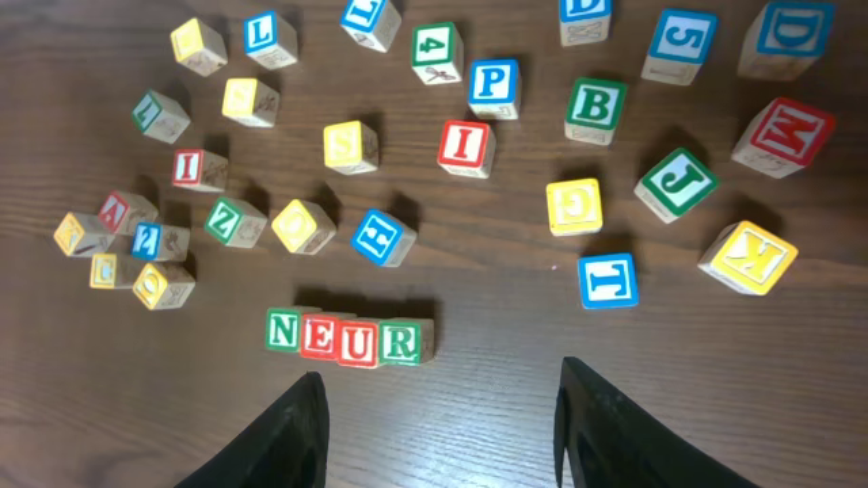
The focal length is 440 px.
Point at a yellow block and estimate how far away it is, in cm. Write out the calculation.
Position in the image: (571, 195)
Edges: (571, 180), (577, 233)
Span in the image = √((577 - 571)² + (233 - 180)²) = 53 px
True span ≈ 3.2 cm
Distance from the camera = focal length × true span / span in the image = 440 × 3.2 / 53 = 26.6 cm
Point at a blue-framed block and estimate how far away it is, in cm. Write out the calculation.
Position in the image: (625, 279)
Edges: (579, 284), (636, 279)
Span in the image = √((636 - 579)² + (284 - 279)²) = 57 px
True span ≈ 3.1 cm
Distance from the camera = focal length × true span / span in the image = 440 × 3.1 / 57 = 23.9 cm
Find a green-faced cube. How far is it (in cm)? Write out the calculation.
Position in the image: (680, 182)
Edges: (656, 165), (696, 205)
Span in the image = √((696 - 656)² + (205 - 165)²) = 57 px
True span ≈ 3.1 cm
Distance from the camera = focal length × true span / span in the image = 440 × 3.1 / 57 = 23.9 cm
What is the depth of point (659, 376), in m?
0.27
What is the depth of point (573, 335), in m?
0.29
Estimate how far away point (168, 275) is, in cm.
36.9
